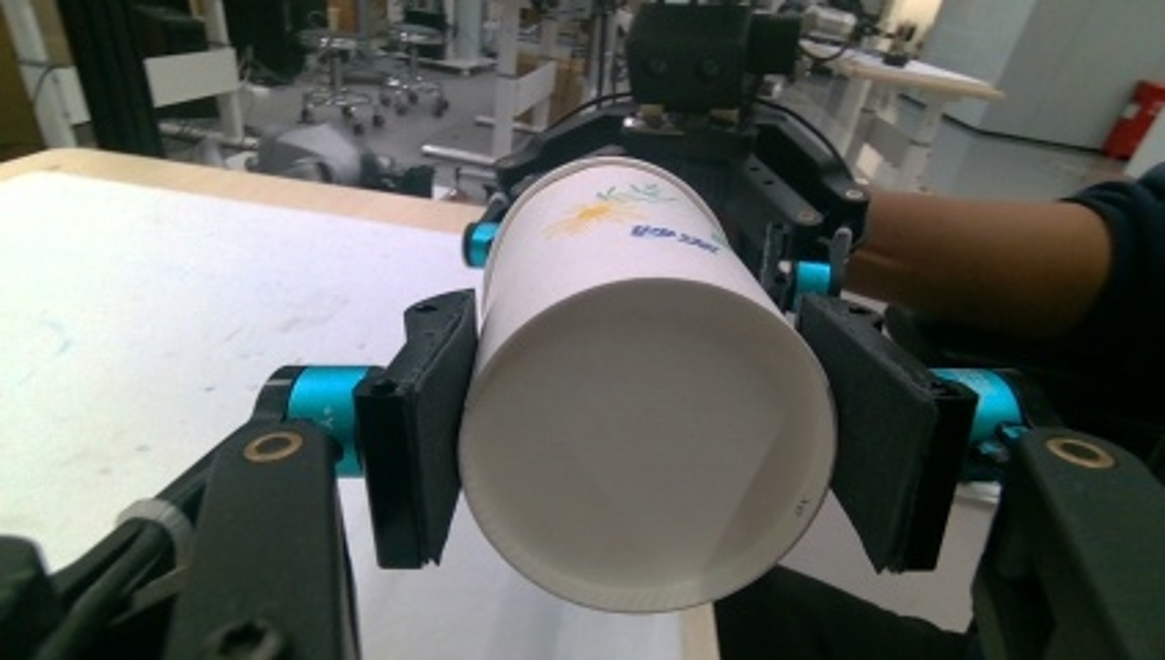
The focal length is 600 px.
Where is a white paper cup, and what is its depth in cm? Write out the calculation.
Location: (649, 438)
Edges: (480, 363), (833, 419)
Span in pixels = √((833 − 480)² + (419 − 363)²) = 357 px
True span ≈ 4.9 cm
Depth = focal length × true span ÷ span in pixels = 600 × 4.9 ÷ 357 = 8.2 cm
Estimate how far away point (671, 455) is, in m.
0.082
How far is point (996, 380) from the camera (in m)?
0.082
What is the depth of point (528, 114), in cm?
334.1
